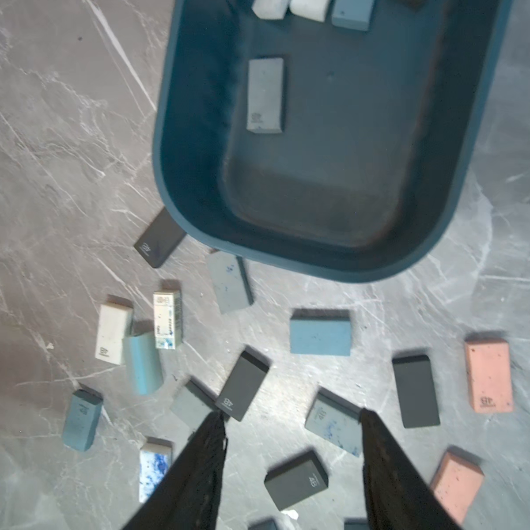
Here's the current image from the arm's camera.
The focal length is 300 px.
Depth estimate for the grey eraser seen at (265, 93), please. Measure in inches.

I'd say 8.2 inches.

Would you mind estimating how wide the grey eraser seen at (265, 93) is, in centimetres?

I'd estimate 2.5 centimetres.

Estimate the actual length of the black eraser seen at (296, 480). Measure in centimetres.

Somewhere around 4.9 centimetres.

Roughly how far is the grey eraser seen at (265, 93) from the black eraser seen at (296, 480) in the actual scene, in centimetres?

I'd say 26.7 centimetres.

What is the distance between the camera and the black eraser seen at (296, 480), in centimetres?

It's roughly 22.7 centimetres from the lens.

